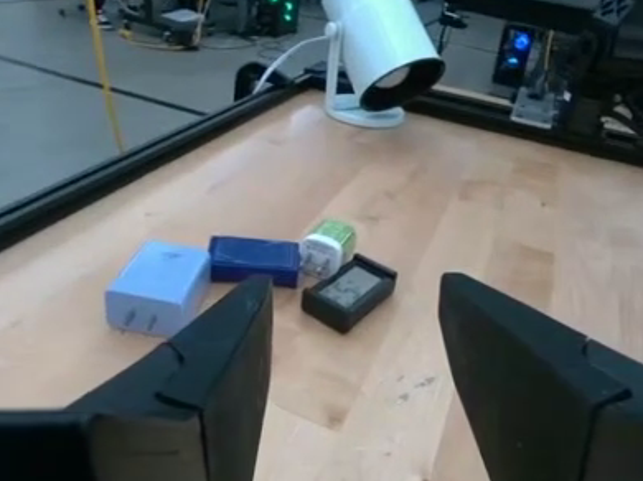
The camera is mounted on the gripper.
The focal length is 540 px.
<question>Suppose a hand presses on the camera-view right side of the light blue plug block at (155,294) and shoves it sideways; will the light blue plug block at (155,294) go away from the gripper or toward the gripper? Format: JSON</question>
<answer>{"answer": "away from the gripper"}</answer>
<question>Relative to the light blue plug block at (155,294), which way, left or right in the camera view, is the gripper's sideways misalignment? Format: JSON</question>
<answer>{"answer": "right"}</answer>
